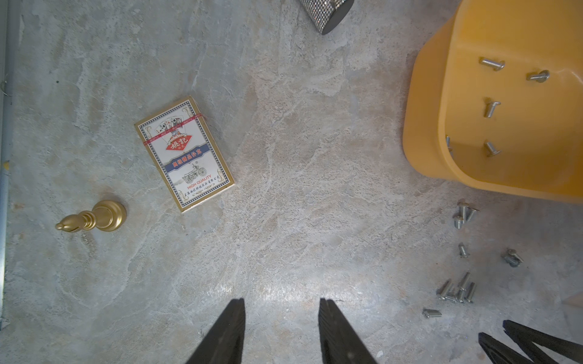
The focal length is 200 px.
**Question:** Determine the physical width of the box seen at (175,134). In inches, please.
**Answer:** I'd say 2 inches.

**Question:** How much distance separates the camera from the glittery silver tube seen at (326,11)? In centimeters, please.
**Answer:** 18 centimeters, roughly.

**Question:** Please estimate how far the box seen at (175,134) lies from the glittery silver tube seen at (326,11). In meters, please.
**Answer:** 0.17 meters or so.

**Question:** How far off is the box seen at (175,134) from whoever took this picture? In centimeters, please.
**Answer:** 19 centimeters, roughly.

